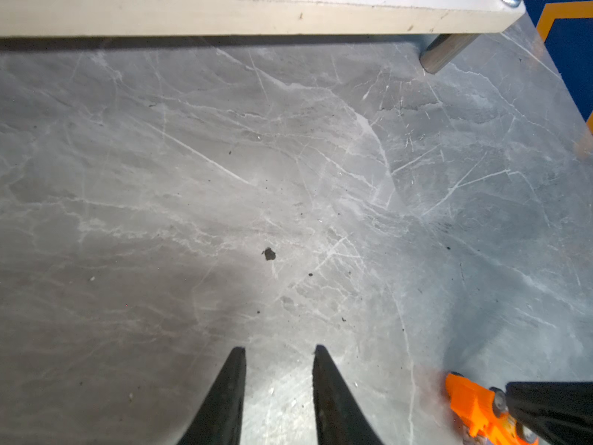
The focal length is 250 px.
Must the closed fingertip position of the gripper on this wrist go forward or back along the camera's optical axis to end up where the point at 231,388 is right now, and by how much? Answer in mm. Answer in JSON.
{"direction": "back", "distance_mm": 23}

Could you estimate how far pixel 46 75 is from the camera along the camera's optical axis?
0.390ft

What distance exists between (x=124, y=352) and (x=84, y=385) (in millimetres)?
17

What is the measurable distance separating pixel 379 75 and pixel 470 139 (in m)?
0.111

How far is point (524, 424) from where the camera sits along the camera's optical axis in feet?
0.484

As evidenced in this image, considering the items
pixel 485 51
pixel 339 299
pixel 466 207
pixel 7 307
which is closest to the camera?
pixel 7 307

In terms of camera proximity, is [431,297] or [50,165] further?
[431,297]

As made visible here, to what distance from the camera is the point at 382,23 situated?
0.142 meters

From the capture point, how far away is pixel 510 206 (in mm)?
253

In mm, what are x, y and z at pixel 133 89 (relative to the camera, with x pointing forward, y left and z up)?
(135, 94, 71)

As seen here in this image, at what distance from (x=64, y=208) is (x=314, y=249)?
13.3 centimetres

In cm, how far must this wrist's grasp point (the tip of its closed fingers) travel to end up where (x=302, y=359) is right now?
5.4

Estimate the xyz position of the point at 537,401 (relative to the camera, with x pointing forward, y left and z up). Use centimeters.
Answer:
(13.6, -12.1, -8.4)

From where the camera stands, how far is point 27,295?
0.100 m

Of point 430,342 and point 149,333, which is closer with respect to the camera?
point 149,333

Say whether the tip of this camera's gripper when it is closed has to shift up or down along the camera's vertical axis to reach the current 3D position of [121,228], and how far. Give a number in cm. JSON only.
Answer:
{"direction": "up", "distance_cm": 4.6}

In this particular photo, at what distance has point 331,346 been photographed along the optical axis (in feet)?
0.494

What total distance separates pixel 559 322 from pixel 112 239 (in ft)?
1.167

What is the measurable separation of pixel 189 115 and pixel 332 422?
153 mm

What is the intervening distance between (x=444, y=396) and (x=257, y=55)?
25.3 cm

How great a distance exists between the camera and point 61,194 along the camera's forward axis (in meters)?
0.112

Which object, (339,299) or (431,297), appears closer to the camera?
(339,299)

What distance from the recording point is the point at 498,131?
10.82 inches

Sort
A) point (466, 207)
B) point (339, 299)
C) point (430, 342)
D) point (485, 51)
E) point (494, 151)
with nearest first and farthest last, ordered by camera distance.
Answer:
point (339, 299) → point (430, 342) → point (466, 207) → point (494, 151) → point (485, 51)

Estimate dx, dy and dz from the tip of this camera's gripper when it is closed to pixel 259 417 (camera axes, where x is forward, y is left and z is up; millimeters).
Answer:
(33, 11, -43)

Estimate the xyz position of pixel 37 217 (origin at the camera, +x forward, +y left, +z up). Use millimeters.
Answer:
(106, 119, 2)

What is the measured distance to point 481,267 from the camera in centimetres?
21.8
